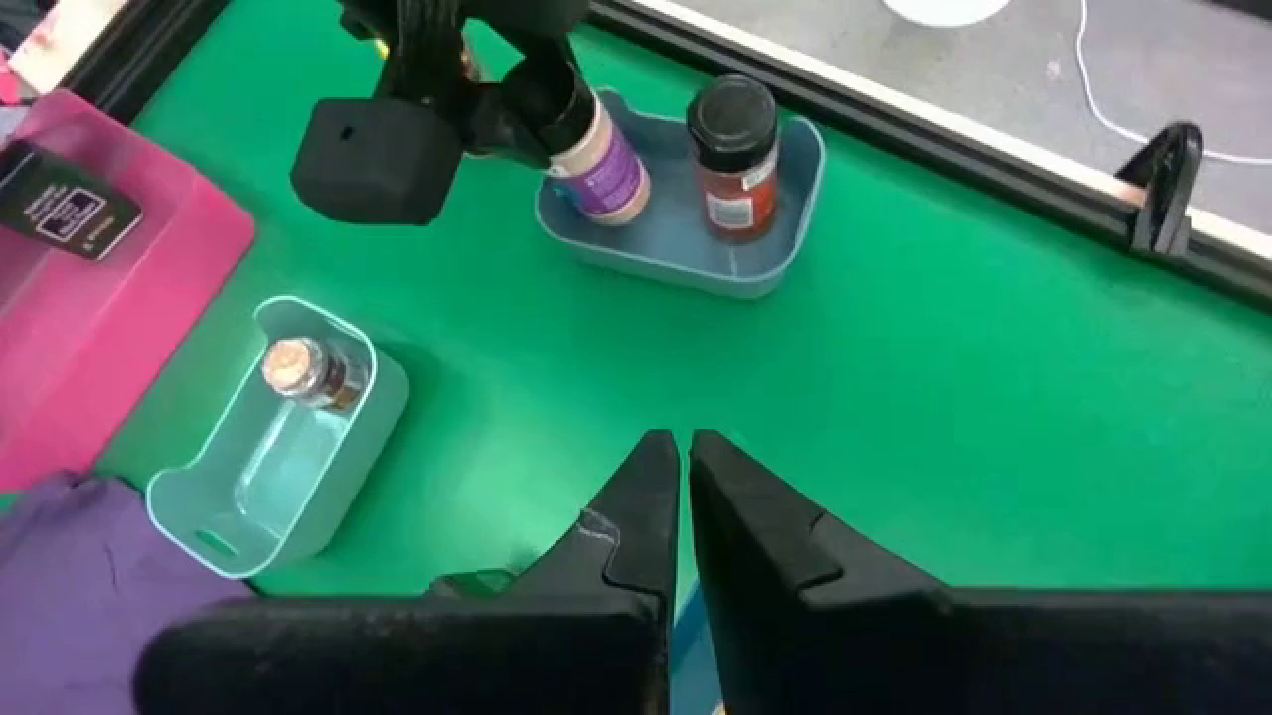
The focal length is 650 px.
After a horizontal flip of this frame, like a selfie preview, where would the pale teal bin located at (249,507) appear: left or right?
Right.

For the pale teal bin located at (249,507) to be deleted by the crop, which half of the frame should be trimmed off, left or right?
Left.

